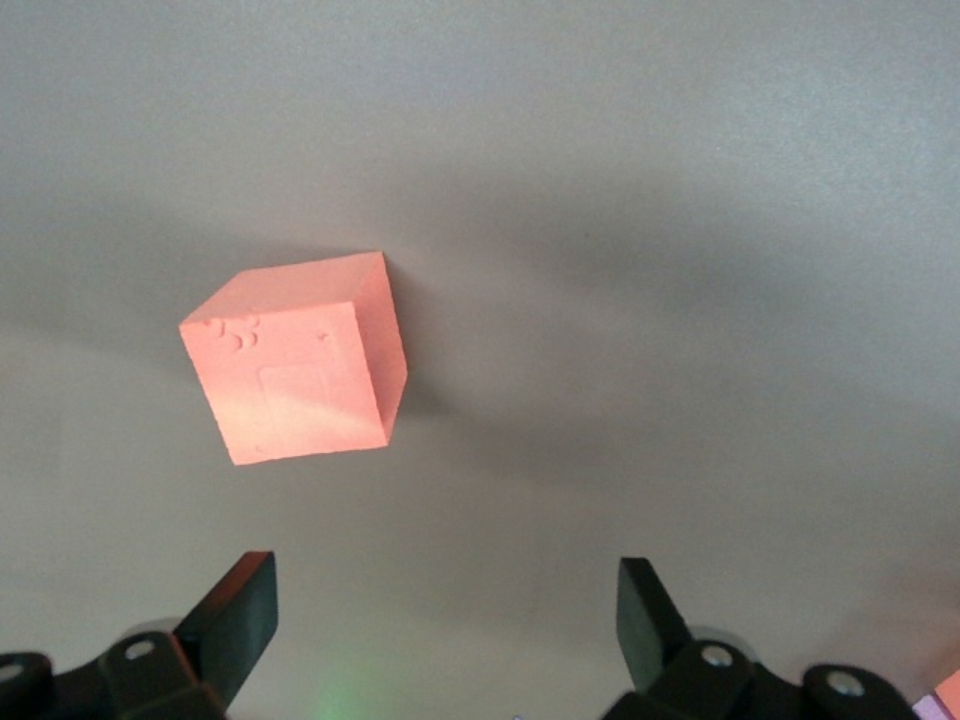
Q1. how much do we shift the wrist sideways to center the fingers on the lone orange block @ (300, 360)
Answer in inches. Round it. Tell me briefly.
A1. Looks like 2 in left.

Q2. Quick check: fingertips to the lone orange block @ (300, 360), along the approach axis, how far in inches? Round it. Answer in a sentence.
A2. The lone orange block @ (300, 360) is 2 in ahead.

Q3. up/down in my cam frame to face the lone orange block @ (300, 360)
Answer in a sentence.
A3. Camera frame says up.

